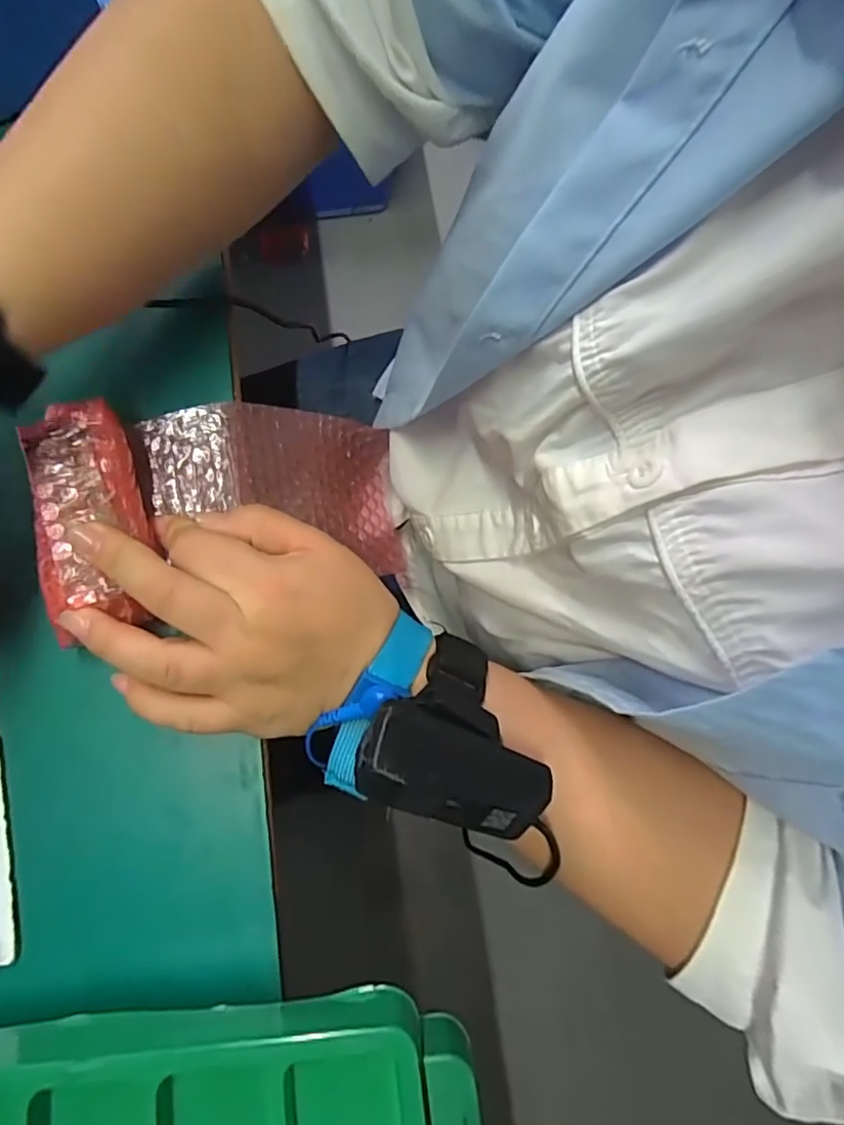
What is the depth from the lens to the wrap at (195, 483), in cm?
30.2
